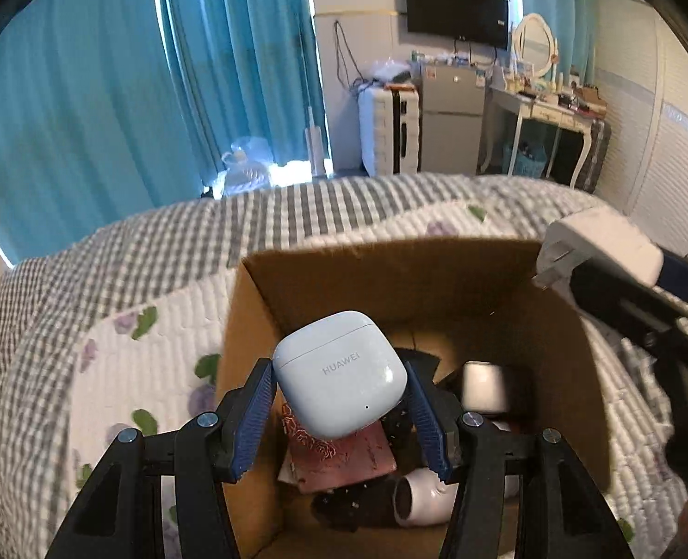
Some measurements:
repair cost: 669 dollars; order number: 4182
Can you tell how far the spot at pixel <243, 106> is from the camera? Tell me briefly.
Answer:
It's about 1.562 m away.
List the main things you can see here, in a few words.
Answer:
earbud case, gripper, cardboard box, bedding, curtains, suitcase, small fridge, dressing table, mirror, TV
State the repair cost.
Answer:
669 dollars
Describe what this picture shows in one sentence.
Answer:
A black and blue gripper holds a pale Huawei case over an open cardboard box of assorted items on a bed, with blue curtains and furniture in the background.
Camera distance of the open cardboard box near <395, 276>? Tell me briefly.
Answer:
Depth: 0.192 m.
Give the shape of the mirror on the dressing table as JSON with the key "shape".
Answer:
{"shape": "oval"}
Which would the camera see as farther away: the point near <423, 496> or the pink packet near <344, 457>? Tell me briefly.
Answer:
The pink packet is farther.
